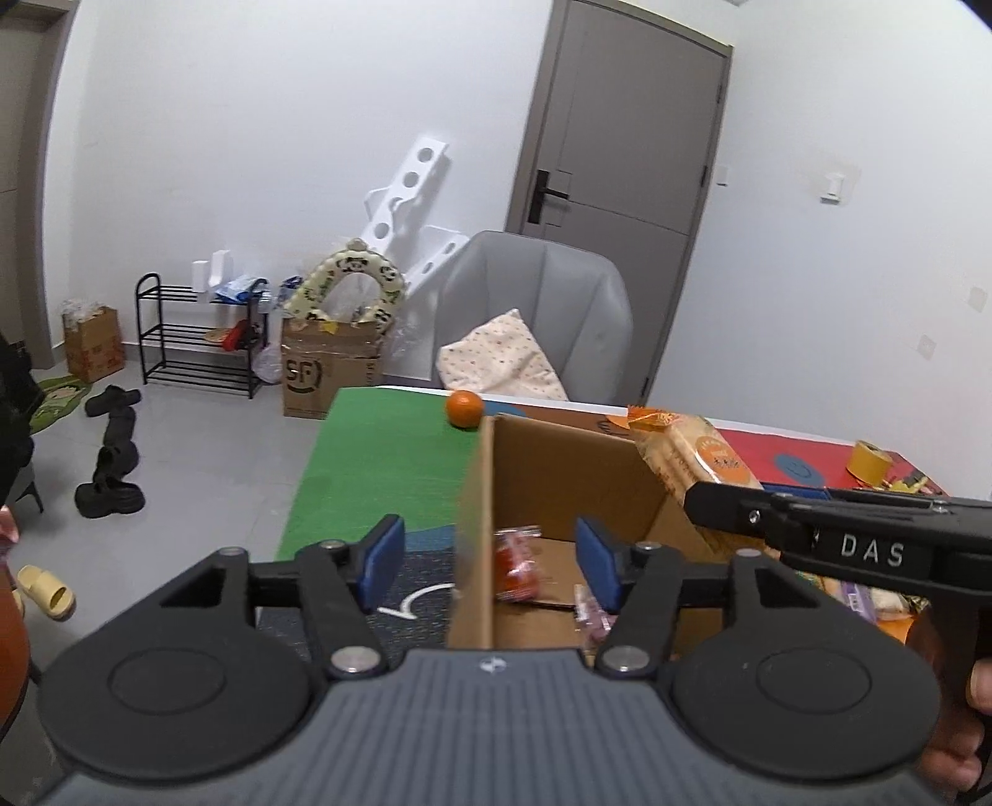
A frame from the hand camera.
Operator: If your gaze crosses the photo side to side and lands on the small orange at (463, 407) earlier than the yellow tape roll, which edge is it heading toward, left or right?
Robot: right
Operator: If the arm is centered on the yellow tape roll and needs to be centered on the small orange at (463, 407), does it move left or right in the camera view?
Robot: left
